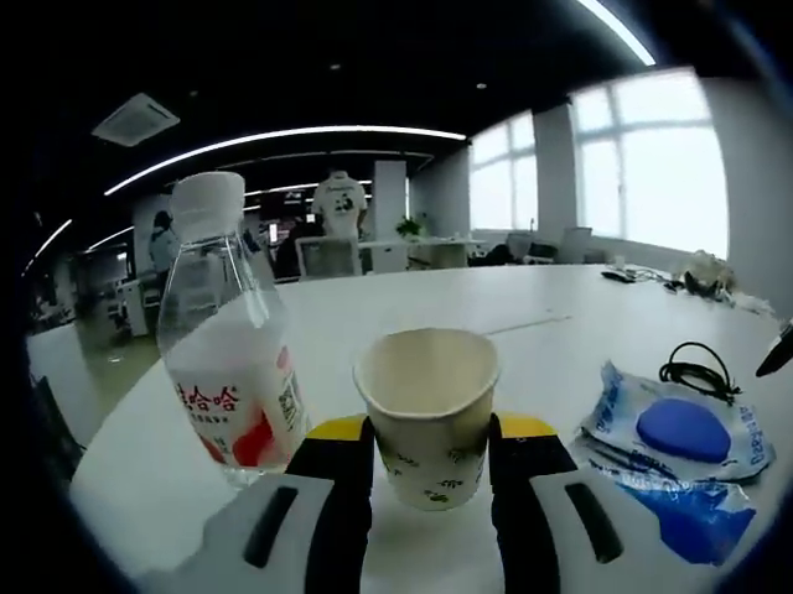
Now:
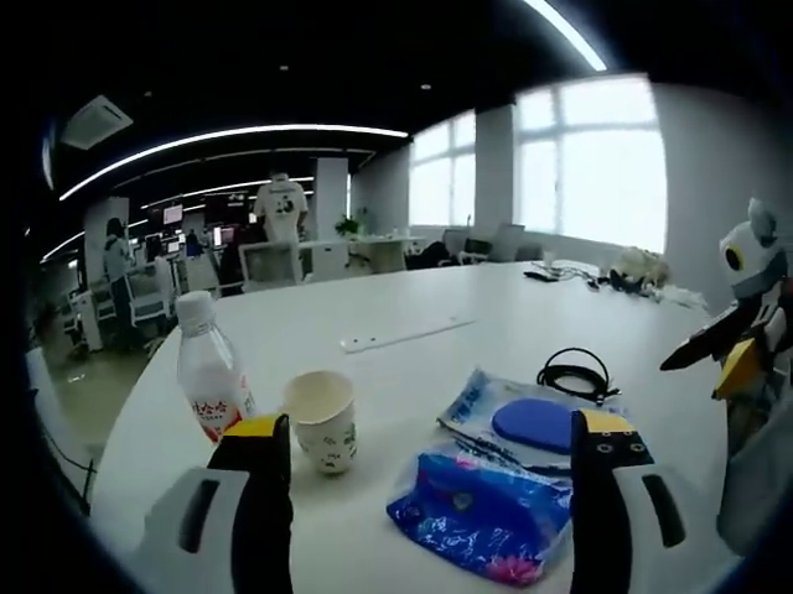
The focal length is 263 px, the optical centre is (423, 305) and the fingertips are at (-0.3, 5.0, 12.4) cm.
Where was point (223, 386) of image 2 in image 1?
[245, 360]
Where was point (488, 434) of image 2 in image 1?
[640, 446]
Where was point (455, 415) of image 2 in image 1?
[600, 422]
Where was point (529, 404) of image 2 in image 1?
[673, 405]
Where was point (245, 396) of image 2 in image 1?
[285, 385]
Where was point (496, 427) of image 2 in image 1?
[644, 436]
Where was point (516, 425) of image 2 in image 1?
[666, 432]
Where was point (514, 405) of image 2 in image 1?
[658, 407]
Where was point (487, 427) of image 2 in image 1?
[635, 436]
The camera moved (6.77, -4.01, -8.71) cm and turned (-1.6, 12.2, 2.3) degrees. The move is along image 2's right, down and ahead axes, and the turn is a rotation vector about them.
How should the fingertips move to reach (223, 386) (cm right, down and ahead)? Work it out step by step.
Same point in image 1: (245, 360)
Lens distortion: too large to triangulate
Depth by eye ≈ 14.2 cm
Right of the camera ≈ -14.4 cm
Down from the camera ≈ 5.9 cm
Offset = (right, down, depth) - fingertips = (-14.4, 5.9, 14.2) - (-0.3, 5.0, 12.4) = (-14.1, 0.9, 1.8) cm
Would closing now pinch that exact spot? no
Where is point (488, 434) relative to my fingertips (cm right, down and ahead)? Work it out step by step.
Same point in image 1: (640, 446)
Lens distortion: too large to triangulate
Depth by eye ≈ 24.4 cm
Right of the camera ≈ 6.8 cm
Down from the camera ≈ 13.5 cm
Offset = (right, down, depth) - fingertips = (6.8, 13.5, 24.4) - (-0.3, 5.0, 12.4) = (7.1, 8.5, 12.0) cm
Would closing now pinch that exact spot? no
